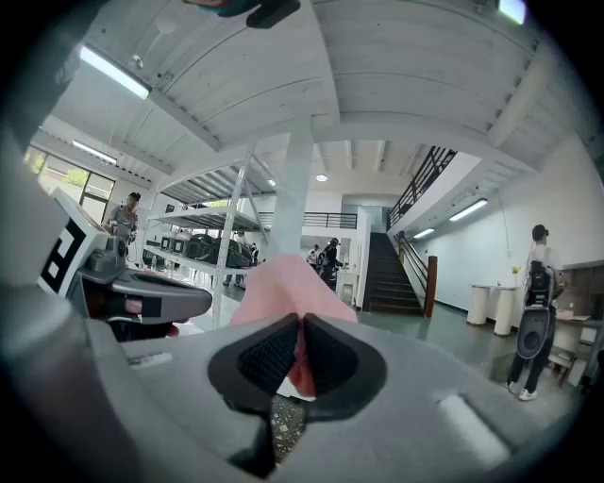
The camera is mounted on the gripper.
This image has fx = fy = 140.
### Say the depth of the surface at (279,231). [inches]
48.3

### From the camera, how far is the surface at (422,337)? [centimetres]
149.5

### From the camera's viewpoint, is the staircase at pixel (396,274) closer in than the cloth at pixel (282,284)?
No

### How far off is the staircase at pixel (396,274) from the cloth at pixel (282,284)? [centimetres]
423.2

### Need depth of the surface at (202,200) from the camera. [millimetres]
1814

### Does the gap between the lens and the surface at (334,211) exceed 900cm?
No

